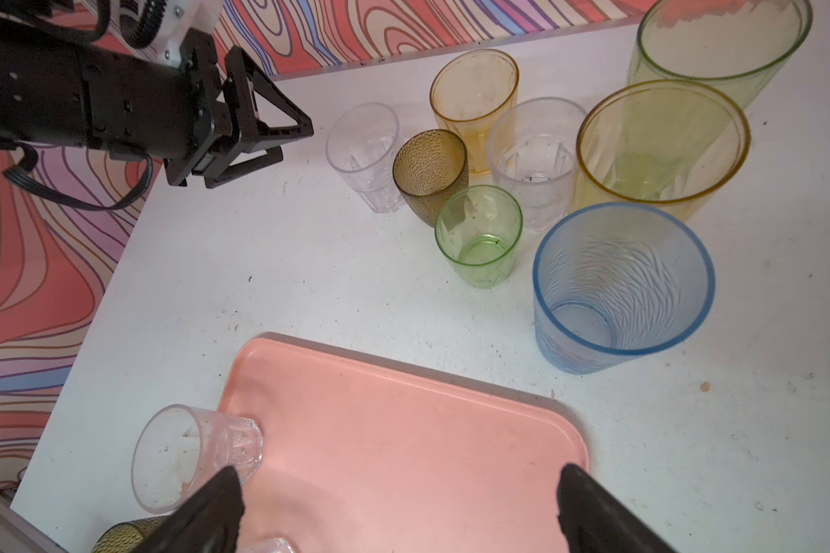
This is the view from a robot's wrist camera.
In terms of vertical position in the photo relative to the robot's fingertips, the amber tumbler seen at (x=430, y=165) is further up.
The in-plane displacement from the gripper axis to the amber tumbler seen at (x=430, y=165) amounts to 45 mm right and 43 mm up.
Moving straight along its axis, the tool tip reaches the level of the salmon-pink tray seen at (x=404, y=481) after 139 mm.
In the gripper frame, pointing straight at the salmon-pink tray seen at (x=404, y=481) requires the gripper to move down.
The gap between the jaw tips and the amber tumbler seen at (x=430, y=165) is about 328 mm.
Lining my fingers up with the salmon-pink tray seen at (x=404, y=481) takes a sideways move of 13 mm right.
